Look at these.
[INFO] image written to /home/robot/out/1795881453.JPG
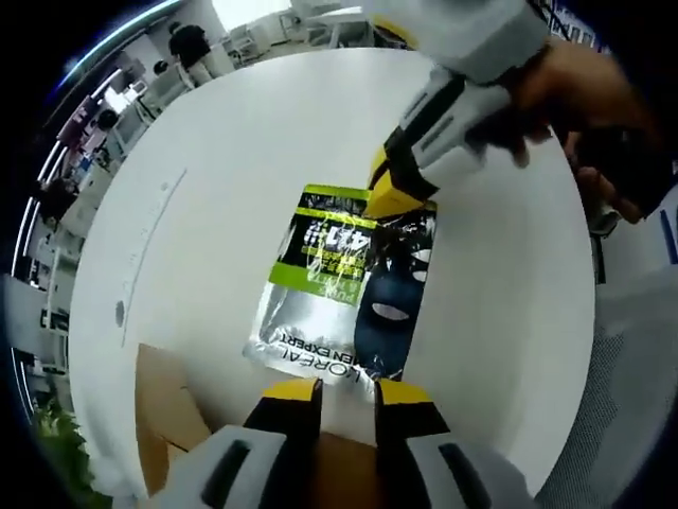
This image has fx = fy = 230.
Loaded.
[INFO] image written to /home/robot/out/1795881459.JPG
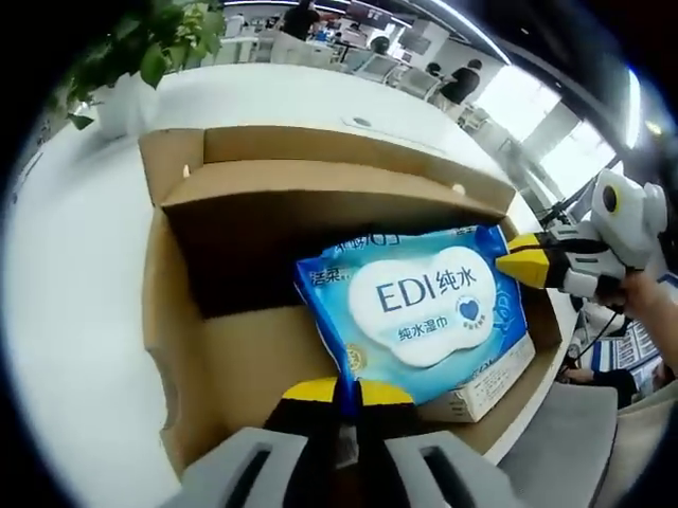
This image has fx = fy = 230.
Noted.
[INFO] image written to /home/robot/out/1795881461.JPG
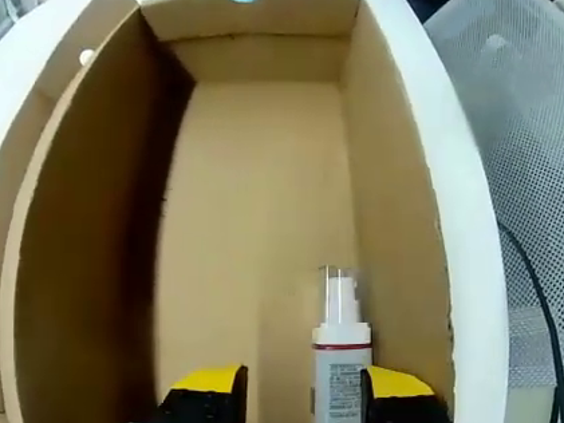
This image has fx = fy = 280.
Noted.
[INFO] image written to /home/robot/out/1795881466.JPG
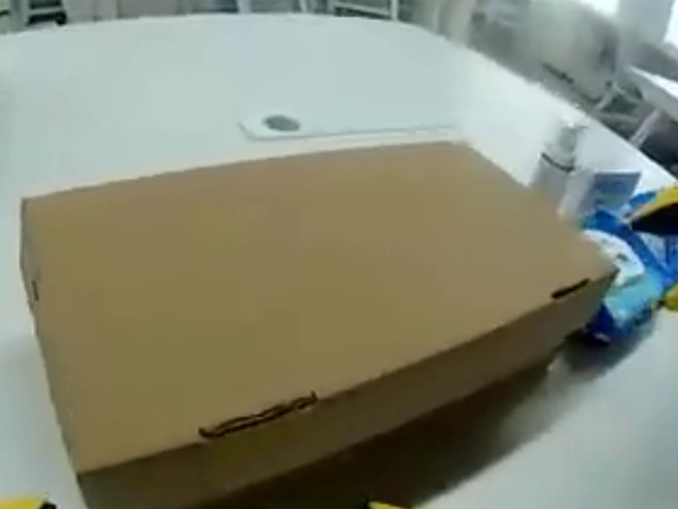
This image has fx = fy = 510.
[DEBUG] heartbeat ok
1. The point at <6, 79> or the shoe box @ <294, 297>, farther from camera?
point at <6, 79>
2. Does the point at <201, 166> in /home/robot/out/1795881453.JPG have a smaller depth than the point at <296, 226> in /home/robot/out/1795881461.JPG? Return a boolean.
false
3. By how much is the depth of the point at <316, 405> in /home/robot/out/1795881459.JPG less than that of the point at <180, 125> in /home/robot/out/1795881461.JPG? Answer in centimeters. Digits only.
12.4
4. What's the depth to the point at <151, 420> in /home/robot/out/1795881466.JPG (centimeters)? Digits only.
14.3
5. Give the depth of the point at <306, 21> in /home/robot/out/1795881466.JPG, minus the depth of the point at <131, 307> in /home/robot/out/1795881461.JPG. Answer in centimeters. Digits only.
87.8
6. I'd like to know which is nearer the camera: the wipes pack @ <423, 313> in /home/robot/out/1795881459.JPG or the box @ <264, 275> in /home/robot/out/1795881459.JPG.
wipes pack
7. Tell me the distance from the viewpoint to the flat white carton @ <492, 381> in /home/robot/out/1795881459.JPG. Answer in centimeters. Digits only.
11.9
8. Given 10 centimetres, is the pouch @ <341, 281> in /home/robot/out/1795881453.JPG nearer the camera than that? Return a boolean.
false
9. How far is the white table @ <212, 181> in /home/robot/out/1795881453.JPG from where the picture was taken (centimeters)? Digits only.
22.4
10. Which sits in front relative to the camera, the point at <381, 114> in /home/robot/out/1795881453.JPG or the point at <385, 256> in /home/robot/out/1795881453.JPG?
point at <385, 256> in /home/robot/out/1795881453.JPG
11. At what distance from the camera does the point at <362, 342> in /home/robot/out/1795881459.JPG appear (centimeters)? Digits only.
11.7
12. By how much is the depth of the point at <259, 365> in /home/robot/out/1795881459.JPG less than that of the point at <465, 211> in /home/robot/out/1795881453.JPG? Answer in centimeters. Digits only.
3.4
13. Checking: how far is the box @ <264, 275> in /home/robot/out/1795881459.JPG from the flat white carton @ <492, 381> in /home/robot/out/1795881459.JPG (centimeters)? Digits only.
17.6
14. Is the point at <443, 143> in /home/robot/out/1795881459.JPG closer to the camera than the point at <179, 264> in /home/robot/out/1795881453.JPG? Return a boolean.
false
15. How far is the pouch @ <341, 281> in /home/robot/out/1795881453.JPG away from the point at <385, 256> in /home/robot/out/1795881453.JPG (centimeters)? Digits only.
3.8
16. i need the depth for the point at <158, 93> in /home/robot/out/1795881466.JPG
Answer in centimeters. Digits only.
57.7
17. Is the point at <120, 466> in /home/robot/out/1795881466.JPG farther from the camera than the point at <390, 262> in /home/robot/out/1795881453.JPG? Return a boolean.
false
